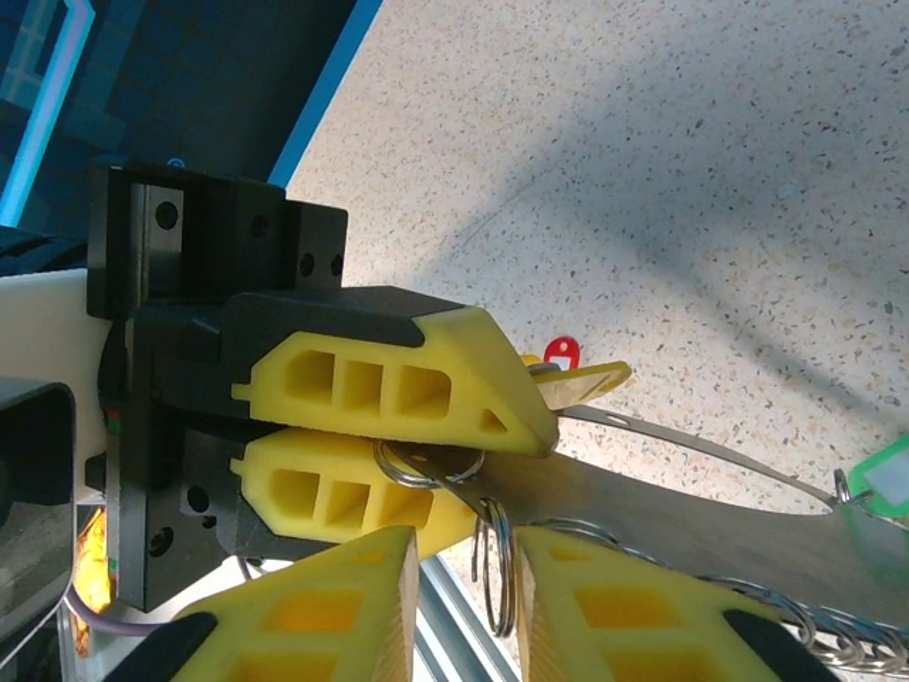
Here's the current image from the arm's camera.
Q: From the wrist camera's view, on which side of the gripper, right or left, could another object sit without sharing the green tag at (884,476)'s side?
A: Left.
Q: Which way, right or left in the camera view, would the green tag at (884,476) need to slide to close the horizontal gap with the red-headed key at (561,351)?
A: Left.
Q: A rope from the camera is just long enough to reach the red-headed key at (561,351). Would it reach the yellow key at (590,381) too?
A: Yes.
